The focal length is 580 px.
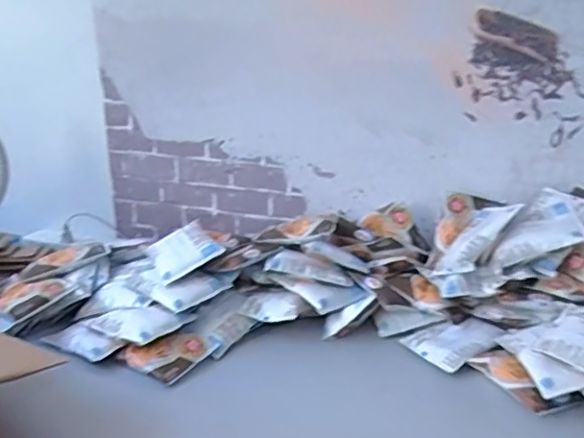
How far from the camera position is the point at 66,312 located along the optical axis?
859mm

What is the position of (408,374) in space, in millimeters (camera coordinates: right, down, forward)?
(147, 196, 736)

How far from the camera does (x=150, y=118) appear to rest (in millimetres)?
1046

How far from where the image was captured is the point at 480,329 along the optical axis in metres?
0.78

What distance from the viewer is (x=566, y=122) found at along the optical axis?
82.3cm

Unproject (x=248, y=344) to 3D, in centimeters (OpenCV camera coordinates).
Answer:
(-6.1, 17.4, 80.8)

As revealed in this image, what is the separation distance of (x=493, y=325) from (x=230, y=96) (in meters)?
0.55

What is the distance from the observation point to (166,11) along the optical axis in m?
0.93

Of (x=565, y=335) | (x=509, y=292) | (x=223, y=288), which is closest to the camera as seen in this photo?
(x=565, y=335)

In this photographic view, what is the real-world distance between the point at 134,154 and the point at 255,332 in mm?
465

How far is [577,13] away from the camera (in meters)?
0.77

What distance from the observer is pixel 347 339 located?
2.716 feet

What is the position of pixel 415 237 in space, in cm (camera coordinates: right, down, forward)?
(19.4, 2.9, 91.5)

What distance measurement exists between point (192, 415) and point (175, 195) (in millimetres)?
527

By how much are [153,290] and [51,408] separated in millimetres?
209

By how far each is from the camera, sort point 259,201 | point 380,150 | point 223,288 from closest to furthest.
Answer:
point 223,288, point 380,150, point 259,201

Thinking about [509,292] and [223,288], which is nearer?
[509,292]

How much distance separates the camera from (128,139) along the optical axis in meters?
1.09

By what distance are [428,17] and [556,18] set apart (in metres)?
0.17

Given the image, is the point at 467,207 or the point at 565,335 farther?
the point at 467,207

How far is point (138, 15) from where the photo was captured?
3.075 ft

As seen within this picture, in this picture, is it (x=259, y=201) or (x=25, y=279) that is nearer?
(x=25, y=279)

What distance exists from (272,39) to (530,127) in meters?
0.42
